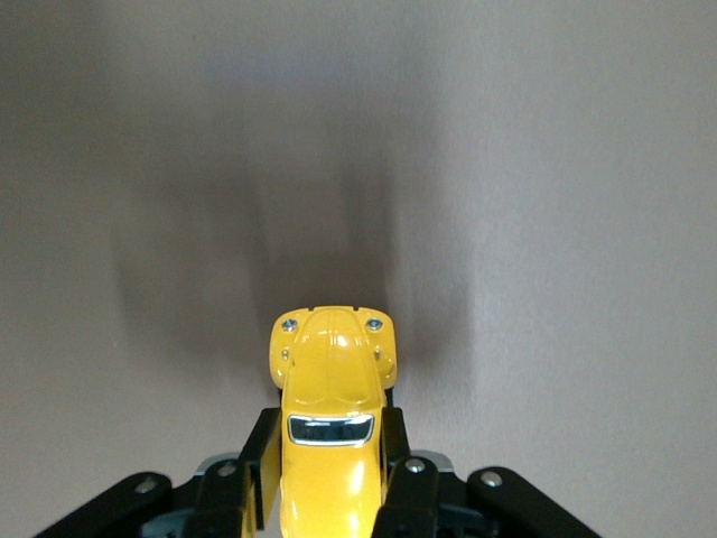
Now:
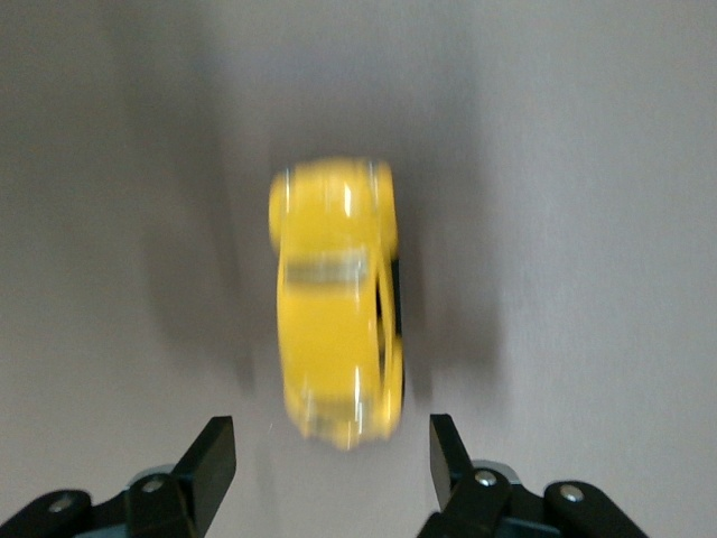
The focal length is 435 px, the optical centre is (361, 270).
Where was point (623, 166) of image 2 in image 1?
[600, 366]
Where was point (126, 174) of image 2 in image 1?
[123, 339]
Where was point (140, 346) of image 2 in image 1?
hidden
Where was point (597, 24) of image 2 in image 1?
[585, 243]
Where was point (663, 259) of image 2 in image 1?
[629, 447]
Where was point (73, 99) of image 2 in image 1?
[69, 262]
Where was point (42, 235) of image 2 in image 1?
[28, 392]
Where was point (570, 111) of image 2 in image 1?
[557, 316]
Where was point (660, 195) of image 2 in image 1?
[630, 393]
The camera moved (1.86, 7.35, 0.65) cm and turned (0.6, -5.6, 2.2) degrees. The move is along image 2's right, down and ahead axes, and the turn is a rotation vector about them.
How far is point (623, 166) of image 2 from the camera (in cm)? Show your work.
Match in image 1: (600, 366)
Lens distortion: small
With the camera's turn undone = (600, 366) rotated by (-0.6, 5.6, -2.2) degrees = (663, 366)
Parallax in y = 366 - 166 = 200 px
Pixels from centre = 366 - 270 = 96 px
Depth = (focal length × move down - pixels from centre × move ahead) / parallax = (435 × 7.35 - 96 × 0.65) / 200 = (3197.25 - 62.4) / 200 = 3134.85 / 200 = 15.7 cm
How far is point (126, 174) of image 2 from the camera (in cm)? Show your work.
Match in image 1: (123, 339)
Lens distortion: small
With the camera's turn undone = (123, 339) rotated by (-0.6, 5.6, -2.2) degrees = (178, 348)
Parallax in y = 348 - 174 = 174 px
Pixels from centre = 348 - 270 = 78 px
Depth = (focal length × move down - pixels from centre × move ahead) / parallax = (435 × 7.35 - 78 × 0.65) / 174 = (3197.25 - 50.7) / 174 = 3146.55 / 174 = 18.1 cm
